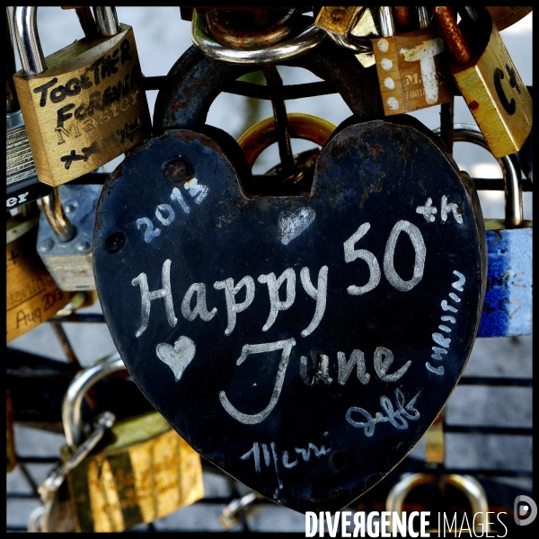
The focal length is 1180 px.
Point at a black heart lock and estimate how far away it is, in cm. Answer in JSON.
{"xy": [295, 302], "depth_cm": 35.5}
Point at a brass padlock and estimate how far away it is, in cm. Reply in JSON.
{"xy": [80, 98], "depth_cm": 34.7}
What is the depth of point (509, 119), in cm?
33.7
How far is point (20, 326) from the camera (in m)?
0.47
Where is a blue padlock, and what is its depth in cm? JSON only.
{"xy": [505, 254], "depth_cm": 40.9}
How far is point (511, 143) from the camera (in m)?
0.34
